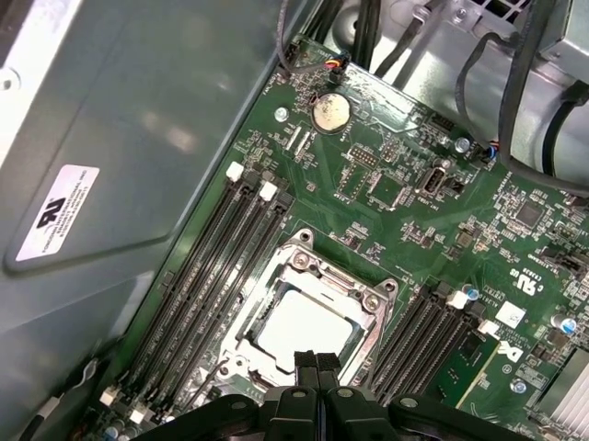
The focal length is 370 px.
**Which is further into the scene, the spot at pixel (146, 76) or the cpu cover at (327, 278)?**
the cpu cover at (327, 278)

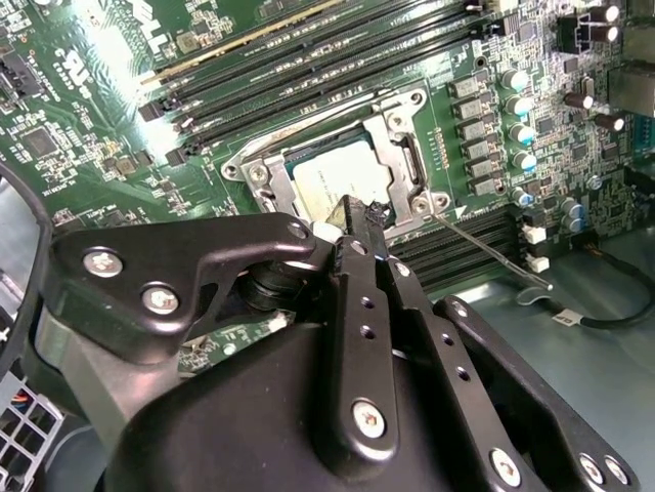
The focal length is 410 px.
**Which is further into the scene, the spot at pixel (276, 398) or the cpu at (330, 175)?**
the cpu at (330, 175)

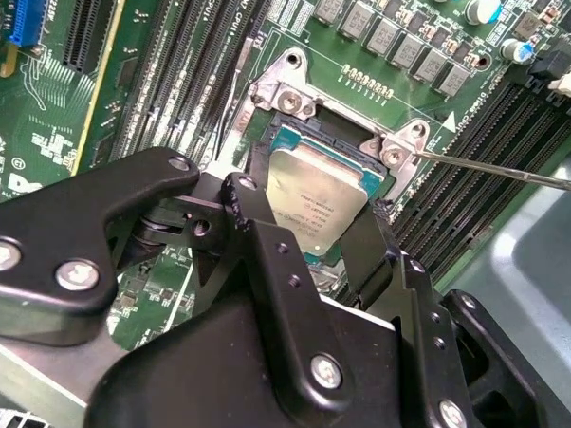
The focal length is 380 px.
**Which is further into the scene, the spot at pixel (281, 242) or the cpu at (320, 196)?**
the cpu at (320, 196)

